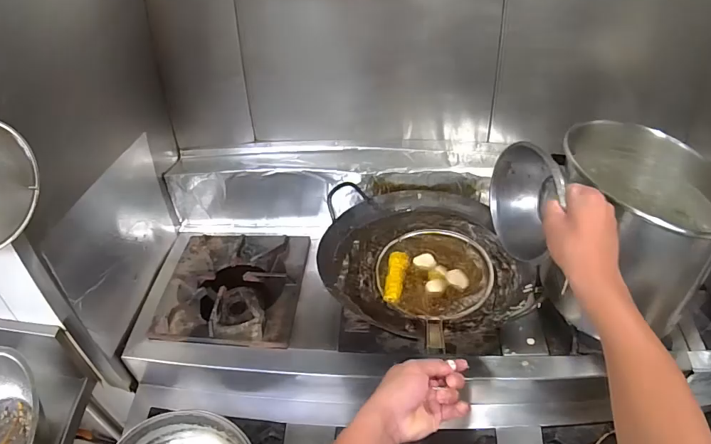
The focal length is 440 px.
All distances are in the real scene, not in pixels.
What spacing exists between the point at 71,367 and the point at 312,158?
733 millimetres

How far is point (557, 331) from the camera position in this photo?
2.483 ft

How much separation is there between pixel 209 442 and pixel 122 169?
56.9 centimetres

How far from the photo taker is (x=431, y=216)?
0.915 m

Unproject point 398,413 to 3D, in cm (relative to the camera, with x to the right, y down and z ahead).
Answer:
(4.6, 20.6, 44.0)

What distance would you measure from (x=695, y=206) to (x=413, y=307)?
0.581m

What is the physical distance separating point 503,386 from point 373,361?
0.855 ft

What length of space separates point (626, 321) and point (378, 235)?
23.02 inches

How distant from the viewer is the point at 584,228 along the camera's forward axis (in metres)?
0.394

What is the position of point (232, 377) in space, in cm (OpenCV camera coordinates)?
(-25.7, 31.3, 83.3)

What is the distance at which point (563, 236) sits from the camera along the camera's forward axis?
414 millimetres

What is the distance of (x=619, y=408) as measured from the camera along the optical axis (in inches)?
12.24

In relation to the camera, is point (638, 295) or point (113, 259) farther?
point (113, 259)

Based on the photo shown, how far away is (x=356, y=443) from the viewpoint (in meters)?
0.388

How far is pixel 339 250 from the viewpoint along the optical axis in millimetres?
847

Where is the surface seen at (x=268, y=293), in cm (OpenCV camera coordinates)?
(-18.8, 15.0, 92.0)

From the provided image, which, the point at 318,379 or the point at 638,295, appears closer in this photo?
the point at 638,295

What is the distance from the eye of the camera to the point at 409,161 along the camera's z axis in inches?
39.04

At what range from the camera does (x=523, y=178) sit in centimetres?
56.8

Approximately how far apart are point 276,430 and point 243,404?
0.318 feet
